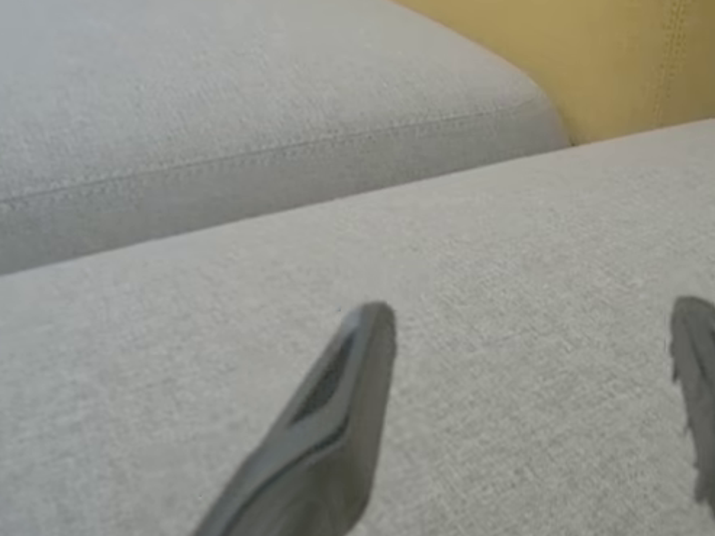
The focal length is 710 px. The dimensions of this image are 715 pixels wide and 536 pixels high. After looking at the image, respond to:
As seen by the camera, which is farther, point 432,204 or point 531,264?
point 432,204

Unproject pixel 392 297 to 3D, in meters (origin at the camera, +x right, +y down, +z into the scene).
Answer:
(0.012, 0.010, 0.242)

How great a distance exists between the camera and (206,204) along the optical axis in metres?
0.46

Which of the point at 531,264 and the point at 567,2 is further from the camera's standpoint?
the point at 567,2

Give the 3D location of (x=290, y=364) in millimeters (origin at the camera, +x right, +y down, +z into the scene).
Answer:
(-18, 28, 216)

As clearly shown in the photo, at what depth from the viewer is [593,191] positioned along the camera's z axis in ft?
1.02

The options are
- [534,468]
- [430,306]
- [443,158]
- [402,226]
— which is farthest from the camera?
[443,158]

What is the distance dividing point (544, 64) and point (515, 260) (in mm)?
436

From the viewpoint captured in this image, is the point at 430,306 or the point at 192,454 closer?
the point at 192,454

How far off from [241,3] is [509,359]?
0.54 metres

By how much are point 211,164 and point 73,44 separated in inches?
6.64

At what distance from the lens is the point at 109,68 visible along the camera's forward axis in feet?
1.71

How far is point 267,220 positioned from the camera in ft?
1.04

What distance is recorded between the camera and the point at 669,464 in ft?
0.54

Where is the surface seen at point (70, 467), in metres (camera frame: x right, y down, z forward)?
(-0.067, 0.048, 0.190)

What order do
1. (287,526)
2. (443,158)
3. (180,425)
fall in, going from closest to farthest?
(287,526) < (180,425) < (443,158)

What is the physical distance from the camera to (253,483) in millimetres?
77

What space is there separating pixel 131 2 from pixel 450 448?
22.80 inches

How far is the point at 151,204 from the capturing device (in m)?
0.45

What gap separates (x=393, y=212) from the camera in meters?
0.31

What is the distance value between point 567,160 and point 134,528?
0.882 ft

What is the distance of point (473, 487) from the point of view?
0.549ft

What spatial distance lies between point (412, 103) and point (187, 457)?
38.2 cm
